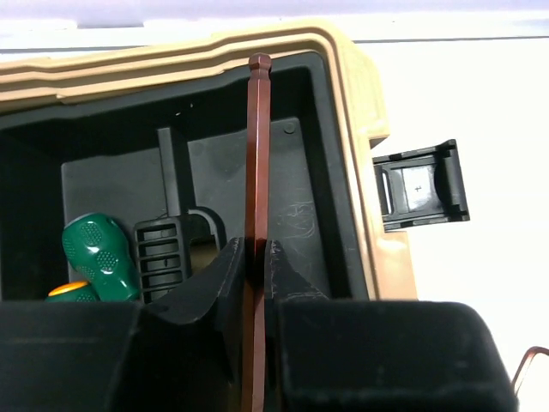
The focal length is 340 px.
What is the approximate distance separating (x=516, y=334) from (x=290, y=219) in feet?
0.965

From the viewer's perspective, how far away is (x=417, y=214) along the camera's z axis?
0.695 feet

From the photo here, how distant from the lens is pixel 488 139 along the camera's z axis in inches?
14.06

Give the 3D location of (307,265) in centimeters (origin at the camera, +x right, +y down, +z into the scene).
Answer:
(2.5, 3.5, 21.0)

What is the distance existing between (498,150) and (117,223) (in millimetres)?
378

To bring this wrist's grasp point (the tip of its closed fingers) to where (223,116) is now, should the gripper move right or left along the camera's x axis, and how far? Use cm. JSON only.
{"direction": "left", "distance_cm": 2.3}

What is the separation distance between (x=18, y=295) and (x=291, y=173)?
0.175 metres

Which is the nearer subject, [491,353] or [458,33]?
[491,353]

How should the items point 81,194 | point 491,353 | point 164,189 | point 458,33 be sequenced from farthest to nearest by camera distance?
1. point 458,33
2. point 81,194
3. point 164,189
4. point 491,353

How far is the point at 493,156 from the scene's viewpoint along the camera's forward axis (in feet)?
1.166

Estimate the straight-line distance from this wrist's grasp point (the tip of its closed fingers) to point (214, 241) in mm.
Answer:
65

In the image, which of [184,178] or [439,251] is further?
[439,251]

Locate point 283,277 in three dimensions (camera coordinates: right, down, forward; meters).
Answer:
(0.004, 0.020, 0.098)

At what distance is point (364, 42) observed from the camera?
0.369 metres

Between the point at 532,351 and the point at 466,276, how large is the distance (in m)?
0.098

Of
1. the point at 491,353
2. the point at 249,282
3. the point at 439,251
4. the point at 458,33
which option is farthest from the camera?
the point at 458,33

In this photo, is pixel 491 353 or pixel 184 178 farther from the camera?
pixel 184 178

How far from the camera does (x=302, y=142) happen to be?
0.222 metres

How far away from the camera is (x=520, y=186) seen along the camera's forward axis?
1.158 feet

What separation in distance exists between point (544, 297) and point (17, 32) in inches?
24.73

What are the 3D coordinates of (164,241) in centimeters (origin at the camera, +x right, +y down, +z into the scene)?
(-5.3, 1.7, 17.3)

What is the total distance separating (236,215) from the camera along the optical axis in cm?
22.2

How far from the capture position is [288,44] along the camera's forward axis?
0.178 metres

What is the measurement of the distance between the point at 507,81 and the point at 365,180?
312 millimetres

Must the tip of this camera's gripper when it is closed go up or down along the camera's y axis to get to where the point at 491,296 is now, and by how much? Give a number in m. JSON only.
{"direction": "down", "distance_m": 0.073}

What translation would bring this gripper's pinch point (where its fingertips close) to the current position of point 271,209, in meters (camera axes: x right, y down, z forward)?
(0.008, -0.016, 0.067)

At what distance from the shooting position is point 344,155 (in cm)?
17.3
